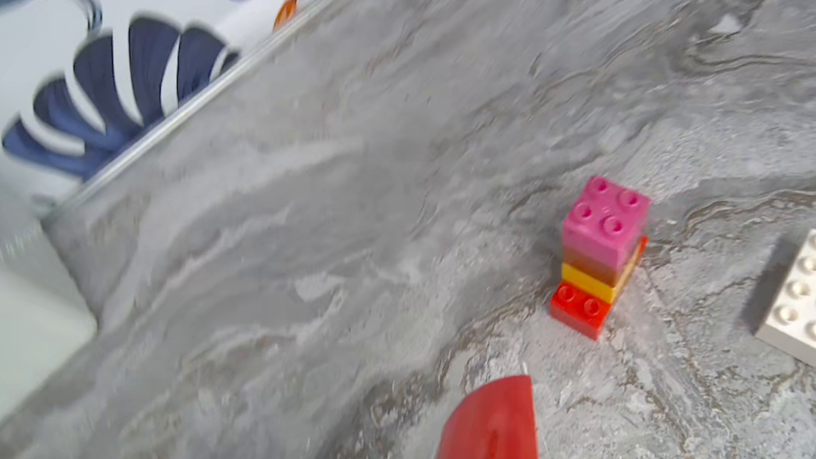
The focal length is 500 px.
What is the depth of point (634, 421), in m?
0.271
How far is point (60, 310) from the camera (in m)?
0.328
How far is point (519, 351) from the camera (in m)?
0.298
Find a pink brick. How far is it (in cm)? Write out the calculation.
Pixel: (605, 218)
Opposite edges: (574, 205), (639, 238)
Apparent span = sqrt((639 - 574)**2 + (238 - 205)**2) = 73 px
Real span ~ 3.4 cm
Depth = focal length * real span / apparent span = 500 * 3.4 / 73 = 23.3 cm
